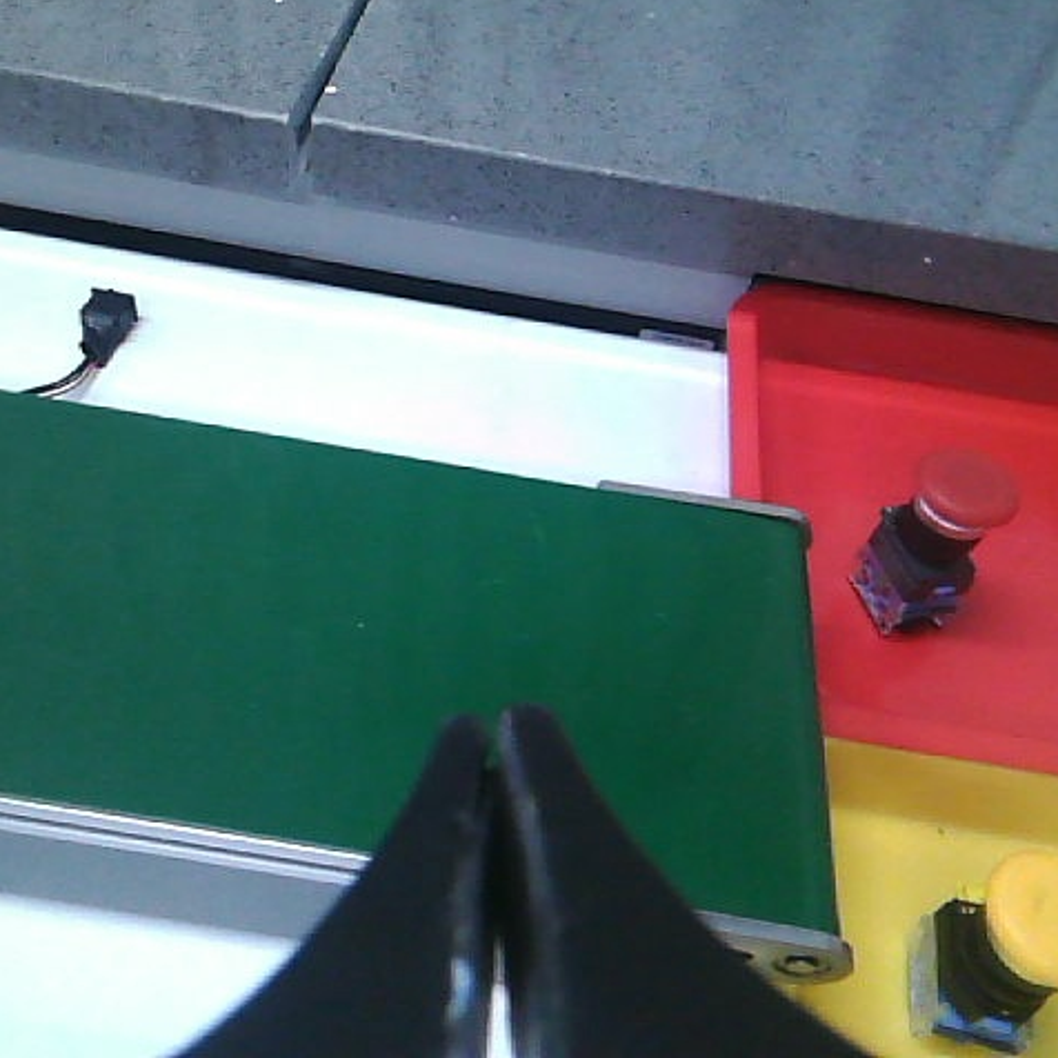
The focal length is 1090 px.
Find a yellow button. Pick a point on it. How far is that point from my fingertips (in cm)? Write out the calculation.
Where the fingertips would meet: pixel (506, 797), depth ~ 11.7 cm
Yellow button: pixel (1054, 919), depth ~ 29.1 cm
Forward = object depth - fingertip depth = 29.1 - 11.7 = 17.4 cm
Right of the fingertips ~ 14.6 cm
Down from the fingertips ~ 7.9 cm
Straight-line distance = sqrt(forward**2 + right**2 + down**2) = sqrt(17.4**2 + 14.6**2 + 7.9**2) = 24.0 cm
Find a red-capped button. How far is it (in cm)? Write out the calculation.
Location: (965, 490)
Edge pixels: (919, 491), (1016, 491)
Apparent span = 1016 - 919 = 97 px
True span ~ 3.4 cm
Depth = focal length * true span / apparent span = 1090 * 3.4 / 97 = 38.2 cm
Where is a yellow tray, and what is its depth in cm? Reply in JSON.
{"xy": [925, 825], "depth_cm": 38.1}
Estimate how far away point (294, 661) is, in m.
0.329
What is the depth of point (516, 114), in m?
0.502
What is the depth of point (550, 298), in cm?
55.2
